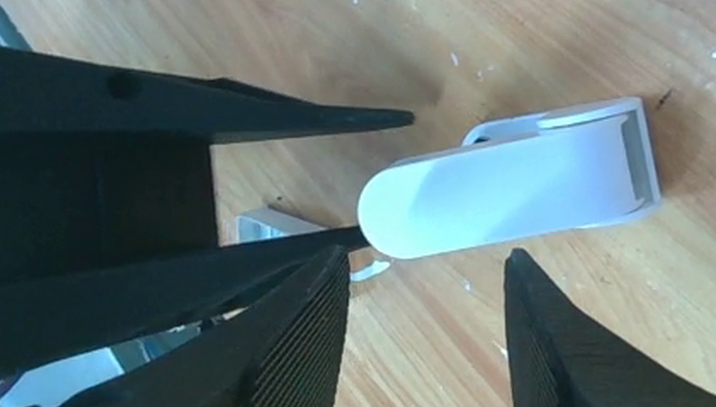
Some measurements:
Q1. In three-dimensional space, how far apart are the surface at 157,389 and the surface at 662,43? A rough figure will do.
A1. 5 inches

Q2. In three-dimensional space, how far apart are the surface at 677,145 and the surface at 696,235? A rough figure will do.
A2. 1 inch

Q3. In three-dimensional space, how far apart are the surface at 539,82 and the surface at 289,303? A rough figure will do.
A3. 5 inches

